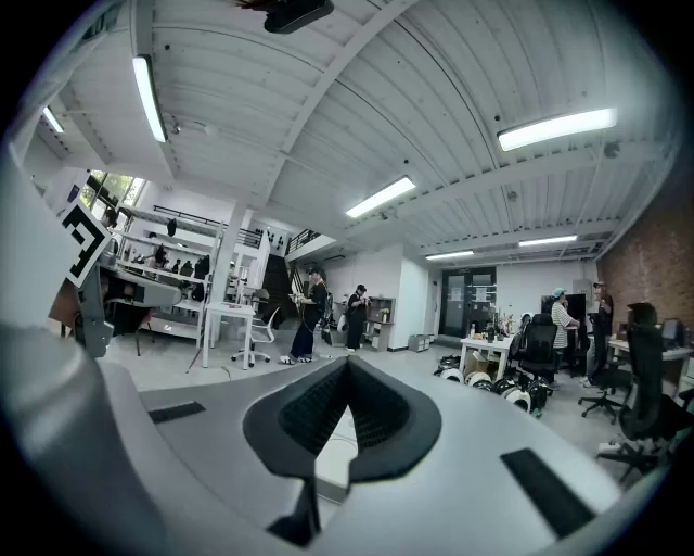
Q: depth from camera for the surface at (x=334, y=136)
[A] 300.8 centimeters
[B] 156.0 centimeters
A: B
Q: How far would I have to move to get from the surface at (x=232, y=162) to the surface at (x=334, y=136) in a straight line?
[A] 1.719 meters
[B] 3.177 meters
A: A
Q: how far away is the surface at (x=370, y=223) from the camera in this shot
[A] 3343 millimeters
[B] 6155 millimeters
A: A
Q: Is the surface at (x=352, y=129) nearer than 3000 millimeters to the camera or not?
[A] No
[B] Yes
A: B
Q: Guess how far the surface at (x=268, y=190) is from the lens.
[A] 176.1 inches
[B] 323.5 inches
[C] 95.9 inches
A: C
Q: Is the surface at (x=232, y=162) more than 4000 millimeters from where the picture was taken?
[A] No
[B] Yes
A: A
